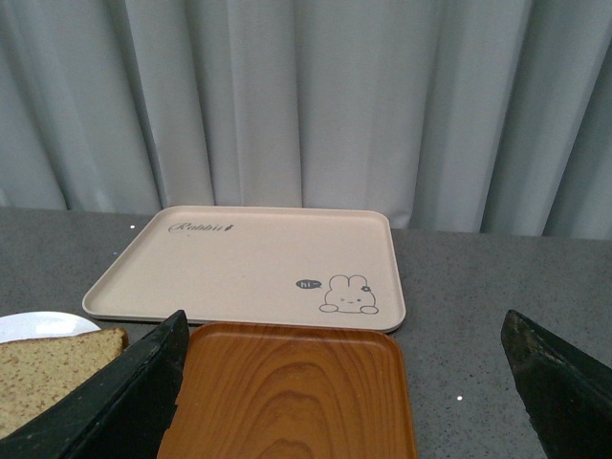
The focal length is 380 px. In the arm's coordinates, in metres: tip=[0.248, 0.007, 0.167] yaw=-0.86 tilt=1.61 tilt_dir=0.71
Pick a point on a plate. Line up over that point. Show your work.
Plate: pixel (43, 324)
Spot straight below the gripper: below the image
Offset right in the image: about -0.300 m
Offset up in the image: about 0.234 m
Image right, in the arm's axes = (cos(yaw), sin(yaw)) = (cos(-0.86), sin(-0.86)) = (0.652, -0.758)
Image up, in the arm's axes = (-sin(yaw), cos(yaw)) = (0.758, 0.652)
Move = offset right * image right + offset up * image up = -0.300 * (0.652, -0.758) + 0.234 * (0.758, 0.652) = (-0.018, 0.380) m
Target = tip + move = (0.248, 0.007) + (-0.018, 0.380) = (0.230, 0.387) m
Length of the move = sqrt((-0.018)^2 + 0.380^2) = 0.380 m
Lined up before the move (within 0.02 m)? 0.380 >= 0.02, so no
